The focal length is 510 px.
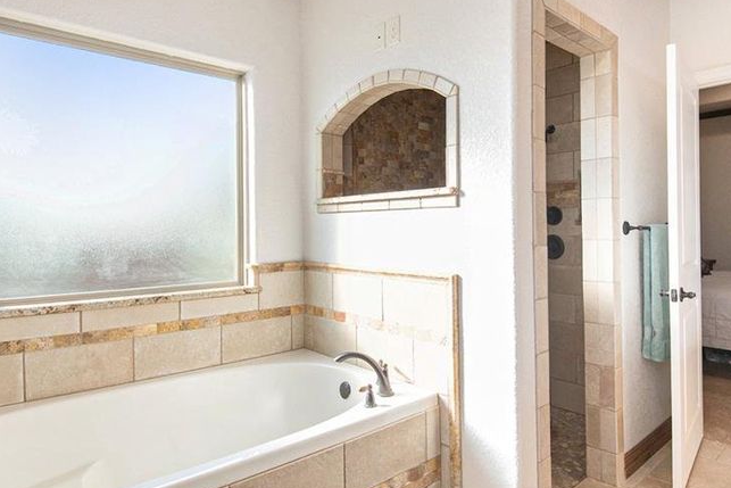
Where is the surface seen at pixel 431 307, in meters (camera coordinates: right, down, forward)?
(0.27, 0.26, 2.09)

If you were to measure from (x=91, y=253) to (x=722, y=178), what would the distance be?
22.2ft

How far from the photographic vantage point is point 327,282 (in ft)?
8.89

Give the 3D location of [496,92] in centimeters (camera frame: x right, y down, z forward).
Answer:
(48, -56, 181)

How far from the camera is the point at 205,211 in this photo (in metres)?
2.68

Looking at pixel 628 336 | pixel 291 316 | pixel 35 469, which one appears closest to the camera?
pixel 35 469

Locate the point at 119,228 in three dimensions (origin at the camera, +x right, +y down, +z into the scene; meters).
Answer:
(-1.12, -0.08, 2.43)

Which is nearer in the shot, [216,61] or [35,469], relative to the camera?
[35,469]

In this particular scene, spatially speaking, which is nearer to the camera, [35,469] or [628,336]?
[35,469]

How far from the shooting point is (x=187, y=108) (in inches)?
103

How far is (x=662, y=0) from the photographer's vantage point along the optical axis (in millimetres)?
2691

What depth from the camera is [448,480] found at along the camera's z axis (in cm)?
207

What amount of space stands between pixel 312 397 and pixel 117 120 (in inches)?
62.9

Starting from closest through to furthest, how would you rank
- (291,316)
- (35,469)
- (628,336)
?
(35,469) < (628,336) < (291,316)

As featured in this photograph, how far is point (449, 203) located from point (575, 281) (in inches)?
58.4

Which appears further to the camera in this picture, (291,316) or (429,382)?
(291,316)

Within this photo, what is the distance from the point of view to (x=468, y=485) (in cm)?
200

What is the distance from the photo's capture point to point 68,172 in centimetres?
229

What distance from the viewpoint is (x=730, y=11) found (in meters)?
2.54

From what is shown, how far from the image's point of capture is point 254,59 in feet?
8.86

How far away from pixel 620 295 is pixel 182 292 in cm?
209

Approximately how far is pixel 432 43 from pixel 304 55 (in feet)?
3.35

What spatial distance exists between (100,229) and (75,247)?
0.13 metres
